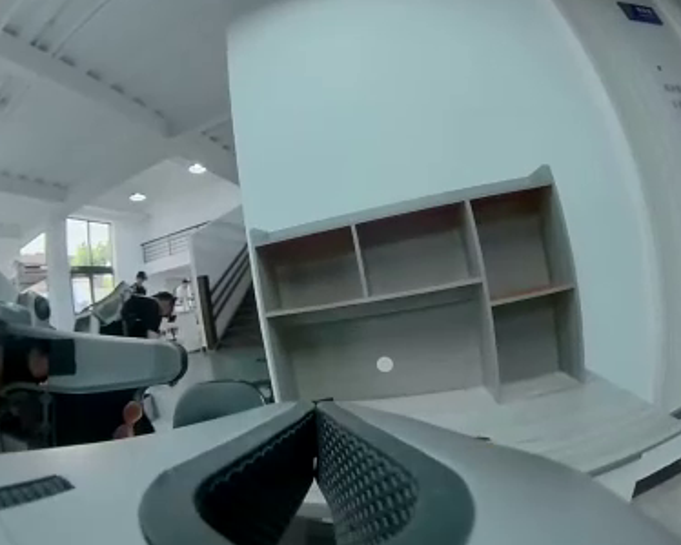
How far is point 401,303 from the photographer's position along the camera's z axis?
2.705 ft

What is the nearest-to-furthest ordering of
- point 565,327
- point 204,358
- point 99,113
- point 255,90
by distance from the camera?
point 565,327 → point 255,90 → point 99,113 → point 204,358

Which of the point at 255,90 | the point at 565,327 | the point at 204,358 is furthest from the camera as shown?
the point at 204,358

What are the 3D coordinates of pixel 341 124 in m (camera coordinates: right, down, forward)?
(0.008, -0.506, 0.870)

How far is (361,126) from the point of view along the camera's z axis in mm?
857

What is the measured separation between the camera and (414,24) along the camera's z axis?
0.815 metres

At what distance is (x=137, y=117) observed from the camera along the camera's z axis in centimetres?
172.2

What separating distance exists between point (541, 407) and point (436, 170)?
2.391 feet

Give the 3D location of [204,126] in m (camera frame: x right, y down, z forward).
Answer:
(-1.202, -1.302, 2.095)

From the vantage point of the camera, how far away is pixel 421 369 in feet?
2.731

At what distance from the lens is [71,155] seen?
75.07 inches

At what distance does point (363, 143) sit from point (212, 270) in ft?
15.005

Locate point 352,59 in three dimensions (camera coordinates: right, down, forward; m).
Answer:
(0.055, -0.789, 0.861)

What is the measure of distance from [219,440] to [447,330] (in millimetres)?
840

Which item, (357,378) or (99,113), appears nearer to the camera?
(357,378)

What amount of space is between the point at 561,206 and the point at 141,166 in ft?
10.546

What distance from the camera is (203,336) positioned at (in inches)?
167.02

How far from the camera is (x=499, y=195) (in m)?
0.693

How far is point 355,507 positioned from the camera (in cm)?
7.5

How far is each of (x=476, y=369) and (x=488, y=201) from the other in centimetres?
50.6

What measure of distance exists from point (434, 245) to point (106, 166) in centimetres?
337.2

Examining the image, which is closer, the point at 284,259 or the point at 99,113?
the point at 284,259

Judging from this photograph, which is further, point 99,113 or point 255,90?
point 99,113
